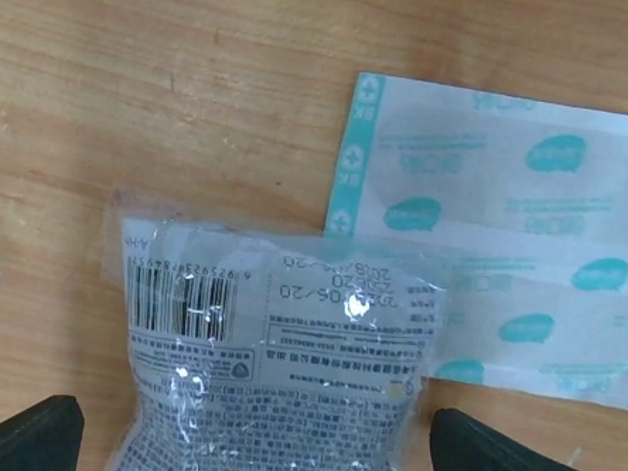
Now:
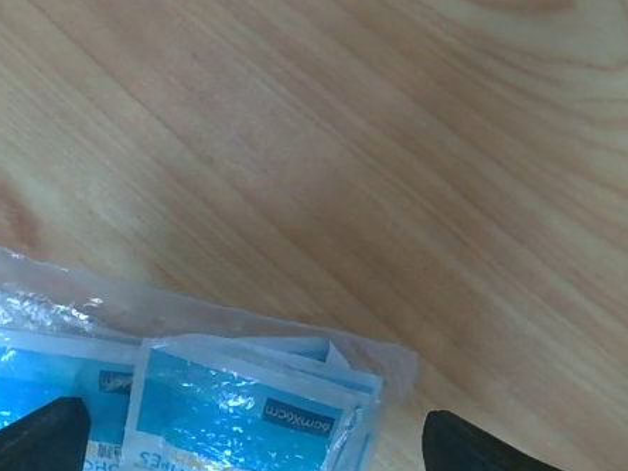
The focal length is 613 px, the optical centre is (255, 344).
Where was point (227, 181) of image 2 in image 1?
out of view
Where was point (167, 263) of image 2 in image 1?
out of view
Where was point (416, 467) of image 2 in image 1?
out of view
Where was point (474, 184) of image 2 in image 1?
out of view
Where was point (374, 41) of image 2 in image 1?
out of view
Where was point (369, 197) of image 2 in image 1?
out of view
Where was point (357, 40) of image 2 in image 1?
out of view
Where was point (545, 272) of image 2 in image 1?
out of view
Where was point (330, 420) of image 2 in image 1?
out of view
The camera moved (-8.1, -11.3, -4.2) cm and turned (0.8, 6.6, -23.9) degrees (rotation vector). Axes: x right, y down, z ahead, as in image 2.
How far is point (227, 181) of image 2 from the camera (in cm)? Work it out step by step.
In image 1: out of view, so can't triangulate
Depth ≈ 14.2 cm
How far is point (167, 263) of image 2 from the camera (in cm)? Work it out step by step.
In image 1: out of view, so can't triangulate
Depth ≈ 15.1 cm
